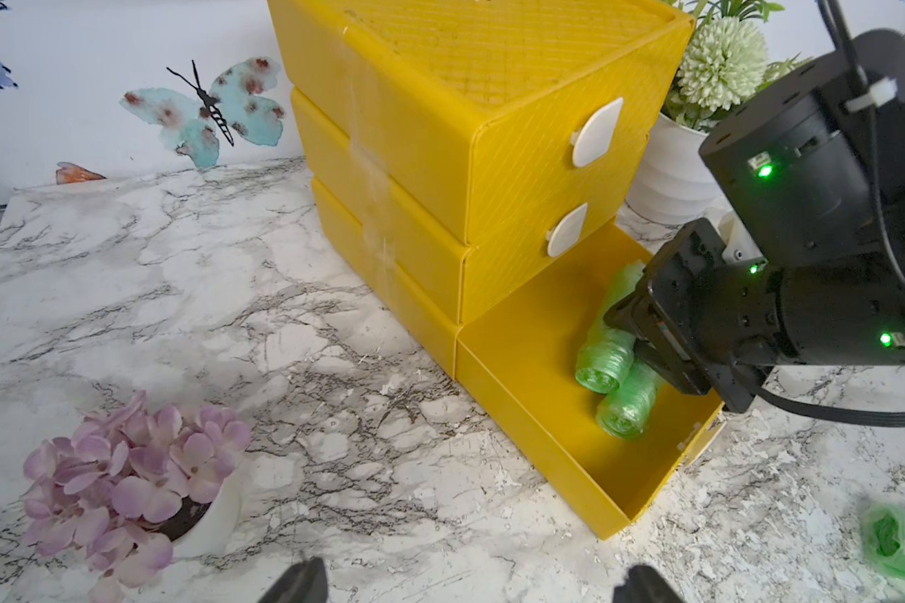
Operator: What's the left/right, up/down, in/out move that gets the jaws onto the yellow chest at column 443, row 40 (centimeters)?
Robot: Left: 1.2 centimeters; up: 10.1 centimeters; forward: 22.6 centimeters.
